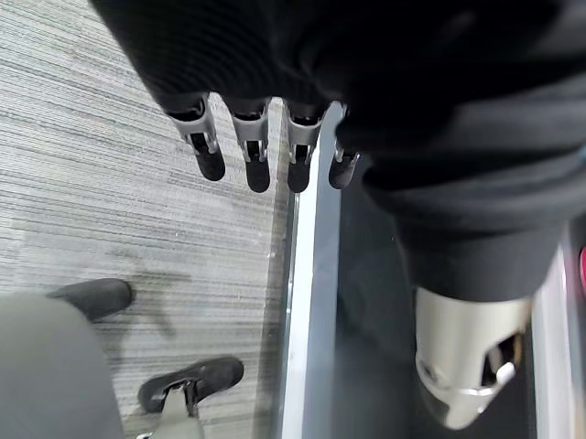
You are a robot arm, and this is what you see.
In the comparison between the surface at 246,109 and the surface at 519,323, the closer to the camera is the surface at 519,323.
The surface at 243,72 is at a depth of 70 mm.
The depth of the surface at 481,362 is 66 mm.
Checking the surface at 455,353 against the surface at 142,267, the farther from the camera turns out to be the surface at 142,267.
The distance from the camera to the surface at 153,59 is 69 mm.
Measured point to point, the surface at 142,267 and the surface at 481,362 are 530 mm apart.
